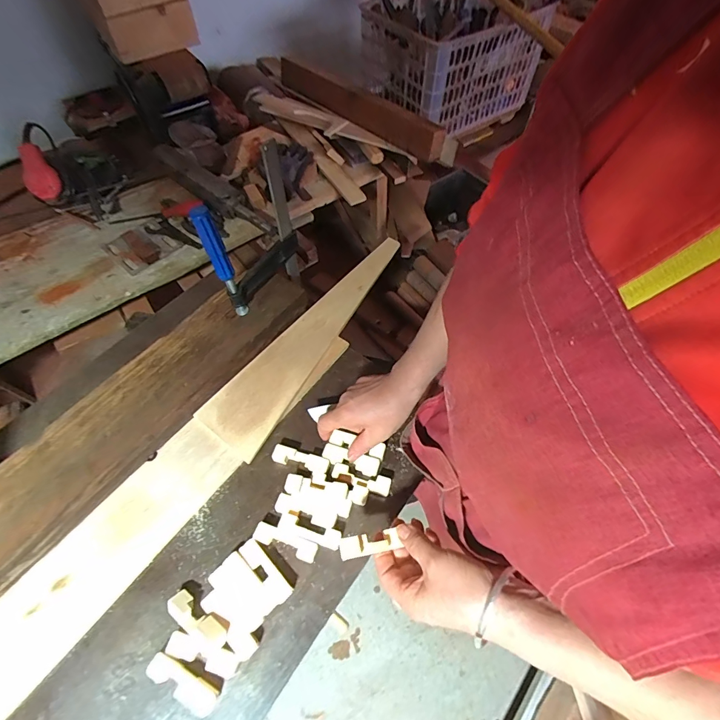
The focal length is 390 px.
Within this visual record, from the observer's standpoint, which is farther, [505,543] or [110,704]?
[110,704]

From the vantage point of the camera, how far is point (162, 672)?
407 mm

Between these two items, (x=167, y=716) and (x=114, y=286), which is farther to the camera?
(x=114, y=286)

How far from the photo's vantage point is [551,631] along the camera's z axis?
296mm

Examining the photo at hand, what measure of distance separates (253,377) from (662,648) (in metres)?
0.535

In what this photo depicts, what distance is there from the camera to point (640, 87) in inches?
7.30

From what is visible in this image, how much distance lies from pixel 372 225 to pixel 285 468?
1.250 meters

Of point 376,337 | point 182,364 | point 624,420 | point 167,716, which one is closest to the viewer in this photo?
point 624,420

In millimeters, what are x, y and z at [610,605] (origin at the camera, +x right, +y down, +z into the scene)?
(112, 109, 174)

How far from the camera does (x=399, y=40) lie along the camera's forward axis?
1129 mm

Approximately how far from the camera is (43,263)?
88.3cm

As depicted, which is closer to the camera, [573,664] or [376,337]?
[573,664]

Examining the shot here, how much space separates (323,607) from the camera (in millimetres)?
451

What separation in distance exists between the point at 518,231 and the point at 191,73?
1022mm

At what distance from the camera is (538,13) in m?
1.074

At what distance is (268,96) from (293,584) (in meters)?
1.229

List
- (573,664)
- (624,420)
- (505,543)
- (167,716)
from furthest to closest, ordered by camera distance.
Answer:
(167,716) → (573,664) → (505,543) → (624,420)

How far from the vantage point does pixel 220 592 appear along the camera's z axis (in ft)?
1.457

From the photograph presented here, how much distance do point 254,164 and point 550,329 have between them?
3.542 ft

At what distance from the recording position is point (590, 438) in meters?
0.174

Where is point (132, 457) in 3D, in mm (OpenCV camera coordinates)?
(-294, 126, 505)

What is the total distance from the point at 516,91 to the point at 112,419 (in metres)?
1.410

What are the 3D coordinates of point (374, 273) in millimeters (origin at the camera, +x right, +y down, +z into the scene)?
(27, -163, 734)
